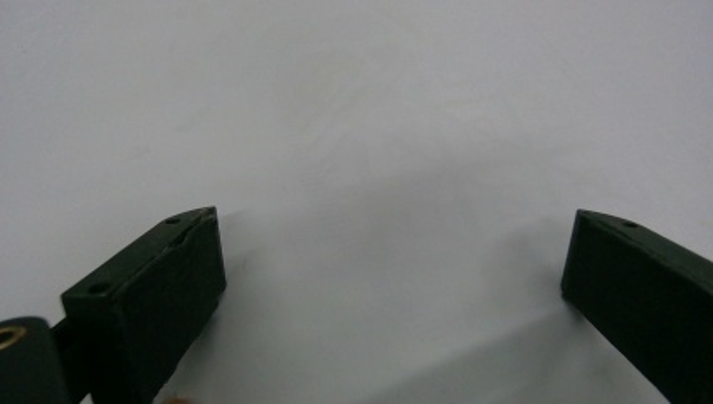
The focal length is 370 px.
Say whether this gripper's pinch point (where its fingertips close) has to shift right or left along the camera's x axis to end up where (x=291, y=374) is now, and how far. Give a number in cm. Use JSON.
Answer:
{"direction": "left", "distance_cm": 2.7}

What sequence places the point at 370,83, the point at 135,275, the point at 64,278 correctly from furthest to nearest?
the point at 370,83, the point at 64,278, the point at 135,275

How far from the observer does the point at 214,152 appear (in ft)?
0.42

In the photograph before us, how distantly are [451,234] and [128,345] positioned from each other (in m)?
0.09

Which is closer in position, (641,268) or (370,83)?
(641,268)

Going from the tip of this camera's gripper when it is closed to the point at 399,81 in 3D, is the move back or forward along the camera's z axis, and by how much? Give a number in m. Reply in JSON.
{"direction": "forward", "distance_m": 0.027}

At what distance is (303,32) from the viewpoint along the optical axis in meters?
0.15

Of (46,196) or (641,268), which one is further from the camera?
(46,196)

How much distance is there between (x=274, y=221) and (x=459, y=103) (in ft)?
0.26

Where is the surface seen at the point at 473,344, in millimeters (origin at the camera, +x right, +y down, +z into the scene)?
(32, 38, 99)

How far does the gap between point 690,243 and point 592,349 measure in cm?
4.8

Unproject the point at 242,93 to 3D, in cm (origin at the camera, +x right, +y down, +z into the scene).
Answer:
(-4.3, -4.2, 13.9)

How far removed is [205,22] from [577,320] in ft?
0.58

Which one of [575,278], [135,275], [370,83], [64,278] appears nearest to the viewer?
[135,275]

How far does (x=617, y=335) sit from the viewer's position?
0.07 m

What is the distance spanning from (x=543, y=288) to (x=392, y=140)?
67 millimetres

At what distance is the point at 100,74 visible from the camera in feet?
0.47

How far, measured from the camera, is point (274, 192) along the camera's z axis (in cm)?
12.0

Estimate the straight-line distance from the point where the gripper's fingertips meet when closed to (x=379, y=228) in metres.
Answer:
0.003

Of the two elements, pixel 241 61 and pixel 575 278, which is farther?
pixel 241 61

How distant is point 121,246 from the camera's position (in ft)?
0.36

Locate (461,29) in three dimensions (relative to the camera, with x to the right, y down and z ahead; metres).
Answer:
(0.044, -0.073, 0.153)

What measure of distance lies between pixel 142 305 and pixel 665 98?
178 mm

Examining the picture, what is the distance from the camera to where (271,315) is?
0.10 meters

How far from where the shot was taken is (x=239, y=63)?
146 mm

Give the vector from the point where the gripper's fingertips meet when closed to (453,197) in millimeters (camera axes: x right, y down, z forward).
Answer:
(22, -9, 4)

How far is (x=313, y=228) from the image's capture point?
4.49 inches
